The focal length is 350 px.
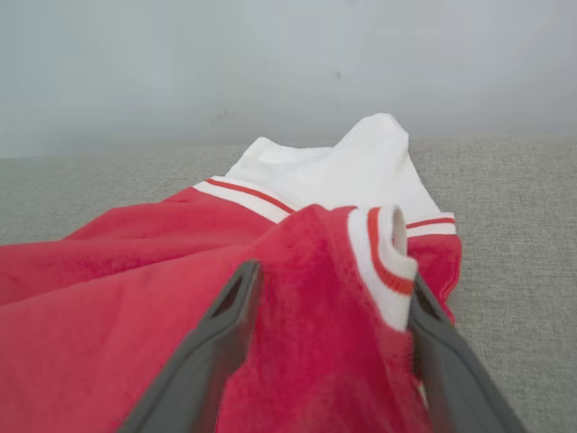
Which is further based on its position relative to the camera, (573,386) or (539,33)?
(539,33)

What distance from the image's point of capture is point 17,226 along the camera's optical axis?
0.285 metres

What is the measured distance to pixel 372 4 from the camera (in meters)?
0.376

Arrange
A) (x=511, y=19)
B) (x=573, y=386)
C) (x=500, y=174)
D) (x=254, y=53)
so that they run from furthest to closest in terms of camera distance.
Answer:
(x=254, y=53) > (x=511, y=19) > (x=500, y=174) > (x=573, y=386)

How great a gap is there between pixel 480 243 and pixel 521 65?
33.9 centimetres

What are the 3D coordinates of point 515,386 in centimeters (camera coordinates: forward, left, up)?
(10.6, -7.9, -5.9)

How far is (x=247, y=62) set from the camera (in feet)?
1.517

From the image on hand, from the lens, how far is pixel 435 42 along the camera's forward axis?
1.263 ft

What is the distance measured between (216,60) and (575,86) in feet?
1.422

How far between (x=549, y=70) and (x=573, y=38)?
37 millimetres

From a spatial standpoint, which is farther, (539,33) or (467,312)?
(539,33)

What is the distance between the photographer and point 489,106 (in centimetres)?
37.9

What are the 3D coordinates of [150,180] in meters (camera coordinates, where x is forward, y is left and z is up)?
(0.271, 0.100, 0.026)

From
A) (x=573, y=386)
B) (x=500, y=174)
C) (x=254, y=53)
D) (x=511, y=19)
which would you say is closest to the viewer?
(x=573, y=386)

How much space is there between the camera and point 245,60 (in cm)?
46.2

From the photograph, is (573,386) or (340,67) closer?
(573,386)

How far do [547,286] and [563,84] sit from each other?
0.373 m

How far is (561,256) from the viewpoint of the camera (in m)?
0.128

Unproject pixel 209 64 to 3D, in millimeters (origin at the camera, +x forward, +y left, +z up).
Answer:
(472, 99, 192)

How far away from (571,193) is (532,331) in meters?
0.074

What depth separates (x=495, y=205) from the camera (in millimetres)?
154

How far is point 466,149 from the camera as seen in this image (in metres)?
0.184

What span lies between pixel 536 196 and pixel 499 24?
11.75 inches
